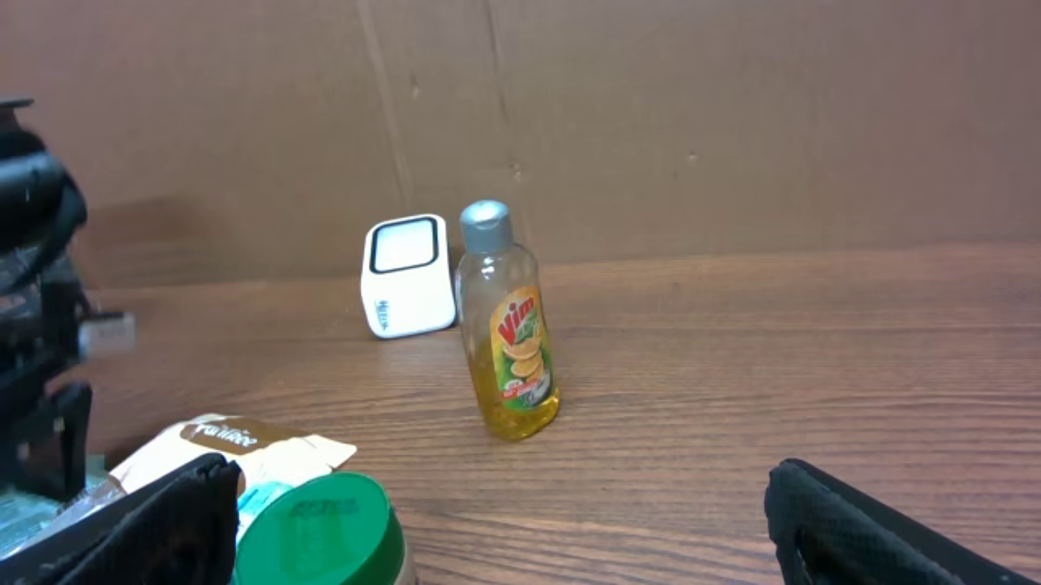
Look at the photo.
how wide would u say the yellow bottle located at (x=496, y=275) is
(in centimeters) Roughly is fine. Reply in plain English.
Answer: Roughly 6 centimeters.
